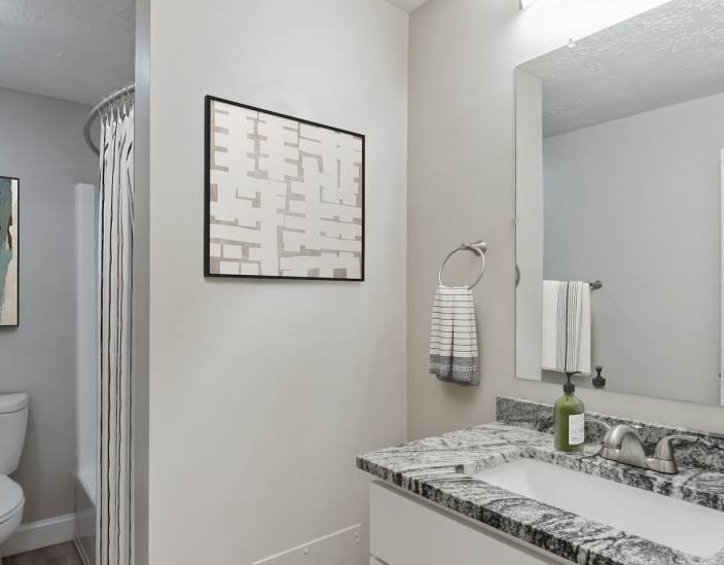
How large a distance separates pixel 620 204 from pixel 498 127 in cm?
46

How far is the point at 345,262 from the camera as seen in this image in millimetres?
1745

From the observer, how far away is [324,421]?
5.55ft

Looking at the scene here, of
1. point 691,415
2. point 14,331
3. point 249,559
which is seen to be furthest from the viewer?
point 14,331

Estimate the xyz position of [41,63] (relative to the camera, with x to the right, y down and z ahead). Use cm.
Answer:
(-148, -101, 226)

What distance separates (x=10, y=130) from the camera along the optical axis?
2.52 meters

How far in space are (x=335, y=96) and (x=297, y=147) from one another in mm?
263

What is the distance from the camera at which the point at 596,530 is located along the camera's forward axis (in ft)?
2.85

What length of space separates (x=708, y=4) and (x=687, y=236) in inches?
21.1

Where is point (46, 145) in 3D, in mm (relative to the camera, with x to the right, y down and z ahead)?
(-1708, -738, 2632)

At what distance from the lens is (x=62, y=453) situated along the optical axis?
8.69 feet

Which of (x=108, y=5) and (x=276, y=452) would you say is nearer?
(x=276, y=452)

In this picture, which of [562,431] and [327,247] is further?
[327,247]

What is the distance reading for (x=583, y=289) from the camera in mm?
1465

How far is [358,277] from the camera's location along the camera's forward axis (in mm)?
1786

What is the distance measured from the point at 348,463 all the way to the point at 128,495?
0.73 meters

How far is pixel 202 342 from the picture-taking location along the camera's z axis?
55.3 inches

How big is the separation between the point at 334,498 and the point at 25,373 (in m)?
1.90

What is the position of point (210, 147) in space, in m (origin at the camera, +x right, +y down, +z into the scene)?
(-0.43, -0.38, 1.41)

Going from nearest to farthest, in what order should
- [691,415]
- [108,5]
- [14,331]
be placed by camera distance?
[691,415] → [108,5] → [14,331]

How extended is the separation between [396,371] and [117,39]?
179cm

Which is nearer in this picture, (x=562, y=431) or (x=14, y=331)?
(x=562, y=431)

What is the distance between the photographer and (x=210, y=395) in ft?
4.66
